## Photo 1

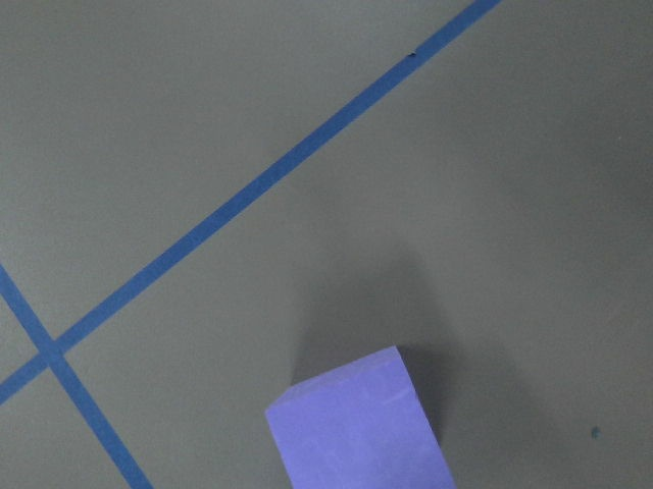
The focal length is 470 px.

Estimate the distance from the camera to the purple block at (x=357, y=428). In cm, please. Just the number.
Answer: 19.0
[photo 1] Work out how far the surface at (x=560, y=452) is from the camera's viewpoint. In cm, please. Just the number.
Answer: 24.2
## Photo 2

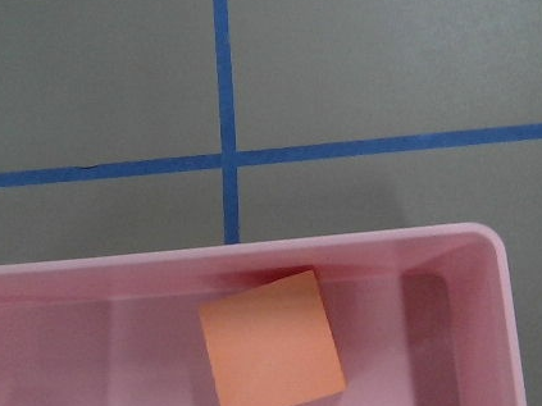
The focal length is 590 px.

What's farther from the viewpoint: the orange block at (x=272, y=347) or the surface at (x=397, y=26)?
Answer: surface at (x=397, y=26)
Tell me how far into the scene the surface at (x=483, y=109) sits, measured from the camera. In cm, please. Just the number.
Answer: 37.0
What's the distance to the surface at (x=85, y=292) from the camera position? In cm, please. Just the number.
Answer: 35.0
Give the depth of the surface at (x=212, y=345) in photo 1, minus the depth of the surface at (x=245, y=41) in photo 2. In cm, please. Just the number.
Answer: -13.9
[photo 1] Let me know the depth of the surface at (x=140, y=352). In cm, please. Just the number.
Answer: 26.6
